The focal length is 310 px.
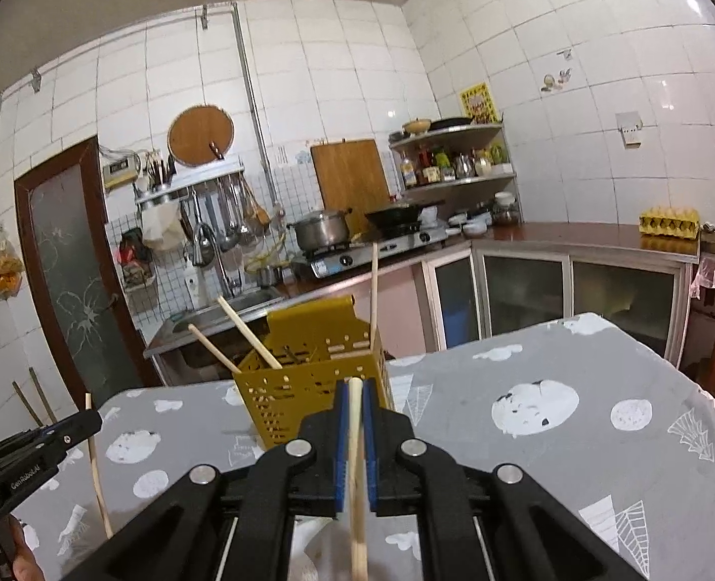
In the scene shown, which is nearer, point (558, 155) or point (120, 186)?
point (120, 186)

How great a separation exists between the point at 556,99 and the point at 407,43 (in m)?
1.292

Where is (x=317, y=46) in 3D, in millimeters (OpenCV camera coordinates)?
(-258, -1617, 1579)

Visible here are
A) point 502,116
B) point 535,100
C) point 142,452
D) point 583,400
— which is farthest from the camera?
point 502,116

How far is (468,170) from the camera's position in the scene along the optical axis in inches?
66.72

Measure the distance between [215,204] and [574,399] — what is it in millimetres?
1620

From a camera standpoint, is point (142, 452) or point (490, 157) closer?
point (142, 452)

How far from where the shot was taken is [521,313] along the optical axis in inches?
53.47

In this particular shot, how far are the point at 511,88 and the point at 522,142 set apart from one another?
353 mm

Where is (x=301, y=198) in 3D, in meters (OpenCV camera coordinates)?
(-0.310, -0.520, 1.680)

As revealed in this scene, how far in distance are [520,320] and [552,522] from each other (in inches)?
60.54

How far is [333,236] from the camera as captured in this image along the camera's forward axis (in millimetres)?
1368

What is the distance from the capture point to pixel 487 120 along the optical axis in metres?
1.693

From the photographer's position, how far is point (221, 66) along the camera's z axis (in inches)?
53.30

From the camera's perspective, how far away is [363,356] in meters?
0.278

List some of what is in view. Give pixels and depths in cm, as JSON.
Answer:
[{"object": "gold perforated utensil holder", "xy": [297, 397], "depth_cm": 29.6}]

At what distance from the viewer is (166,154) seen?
1.319 meters

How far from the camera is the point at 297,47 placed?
1.528 metres
